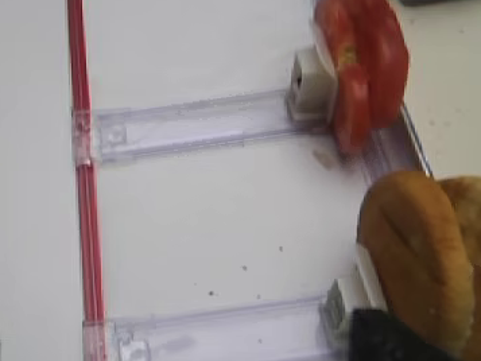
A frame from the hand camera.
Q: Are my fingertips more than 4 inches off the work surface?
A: Yes
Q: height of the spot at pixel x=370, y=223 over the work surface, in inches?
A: Approx. 2.0 inches
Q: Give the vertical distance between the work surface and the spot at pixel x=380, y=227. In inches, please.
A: Approx. 2.3 inches
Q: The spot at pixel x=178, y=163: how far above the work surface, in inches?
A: Approx. 0.0 inches
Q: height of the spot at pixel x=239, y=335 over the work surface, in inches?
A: Approx. 0.0 inches
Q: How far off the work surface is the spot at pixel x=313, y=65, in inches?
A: Approx. 1.8 inches
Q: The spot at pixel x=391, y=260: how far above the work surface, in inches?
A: Approx. 2.3 inches
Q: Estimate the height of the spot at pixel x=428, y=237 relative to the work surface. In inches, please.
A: Approx. 3.5 inches
